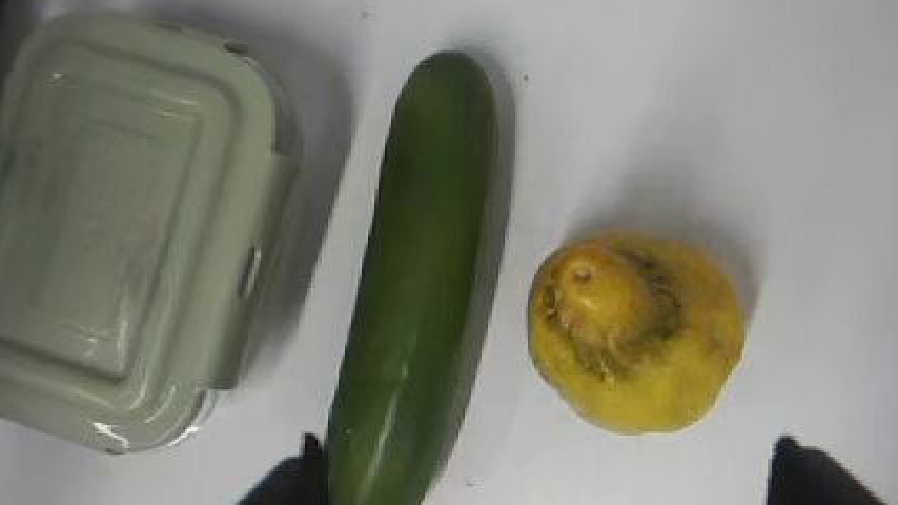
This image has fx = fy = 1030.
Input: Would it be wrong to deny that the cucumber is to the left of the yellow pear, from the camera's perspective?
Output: Yes.
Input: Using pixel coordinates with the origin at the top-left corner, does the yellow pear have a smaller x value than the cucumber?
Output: No.
